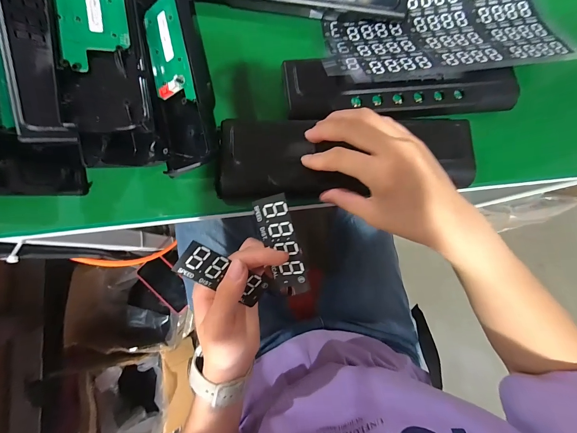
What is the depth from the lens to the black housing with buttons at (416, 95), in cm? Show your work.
Edge pixels: (285, 89), (520, 89)
Physical span across the line of sight ≈ 24.8 cm
Apparent span = 520 - 285 = 235 px
Focal length ≈ 280 px
Depth = focal length * physical span / apparent span = 280 * 24.8 / 235 = 29.5 cm
